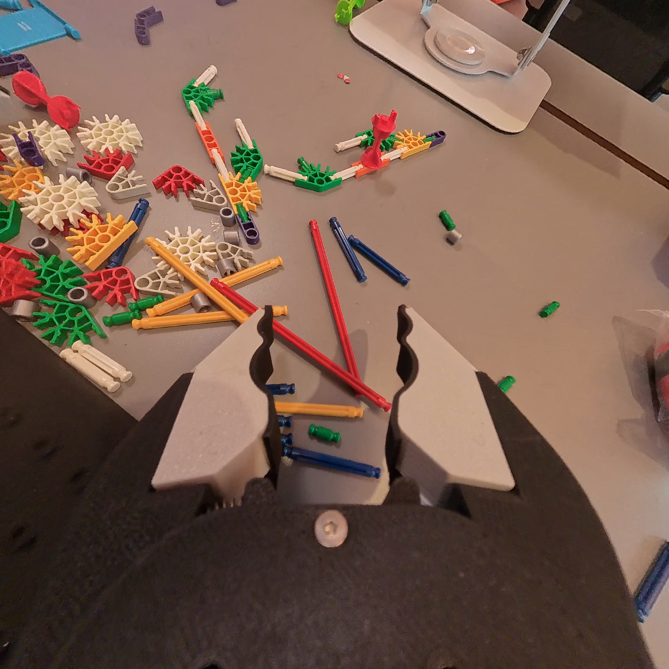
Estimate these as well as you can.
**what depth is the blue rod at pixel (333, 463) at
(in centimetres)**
15.1 centimetres

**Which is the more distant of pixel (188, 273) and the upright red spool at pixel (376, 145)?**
the upright red spool at pixel (376, 145)

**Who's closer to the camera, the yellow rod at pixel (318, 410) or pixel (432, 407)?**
pixel (432, 407)

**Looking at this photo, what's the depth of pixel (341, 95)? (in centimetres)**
27.1 centimetres

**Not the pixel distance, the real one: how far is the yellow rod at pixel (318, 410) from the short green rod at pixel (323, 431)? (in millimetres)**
12 millimetres

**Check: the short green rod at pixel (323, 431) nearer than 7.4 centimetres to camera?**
no

